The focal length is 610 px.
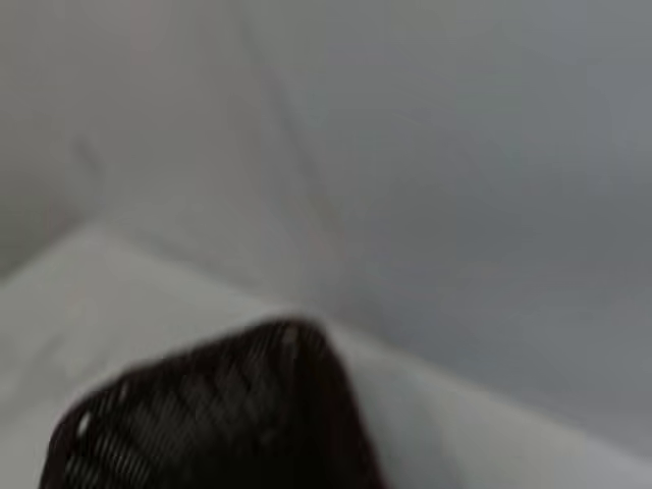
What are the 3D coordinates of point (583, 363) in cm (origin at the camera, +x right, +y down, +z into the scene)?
(17.7, 8.3, 44.1)

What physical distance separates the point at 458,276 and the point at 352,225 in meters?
0.095

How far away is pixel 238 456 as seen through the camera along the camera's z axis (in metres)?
0.551

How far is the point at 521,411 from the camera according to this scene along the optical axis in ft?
1.771

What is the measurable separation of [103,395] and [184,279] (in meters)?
0.312

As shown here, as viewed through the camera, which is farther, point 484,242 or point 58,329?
point 58,329

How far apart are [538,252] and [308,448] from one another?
27.4 cm

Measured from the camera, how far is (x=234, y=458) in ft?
1.806

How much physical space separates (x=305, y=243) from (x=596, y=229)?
0.280 metres

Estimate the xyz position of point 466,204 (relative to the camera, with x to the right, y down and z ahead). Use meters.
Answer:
(0.086, -0.027, 0.400)

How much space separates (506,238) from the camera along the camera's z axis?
399mm

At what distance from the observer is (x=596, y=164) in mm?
320

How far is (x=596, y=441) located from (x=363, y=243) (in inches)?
9.61

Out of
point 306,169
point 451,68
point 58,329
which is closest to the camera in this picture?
point 451,68

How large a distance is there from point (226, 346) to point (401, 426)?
184 mm

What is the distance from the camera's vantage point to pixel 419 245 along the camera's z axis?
1.516ft

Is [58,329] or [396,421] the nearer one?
[396,421]

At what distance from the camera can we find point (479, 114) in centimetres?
34.4

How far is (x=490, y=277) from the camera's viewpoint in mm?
437

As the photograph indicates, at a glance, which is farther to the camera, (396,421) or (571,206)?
(396,421)

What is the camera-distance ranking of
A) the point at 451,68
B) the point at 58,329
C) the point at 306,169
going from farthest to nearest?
the point at 58,329
the point at 306,169
the point at 451,68

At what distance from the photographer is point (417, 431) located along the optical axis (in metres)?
0.560

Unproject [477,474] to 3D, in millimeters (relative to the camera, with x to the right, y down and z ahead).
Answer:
(119, 189, 514)
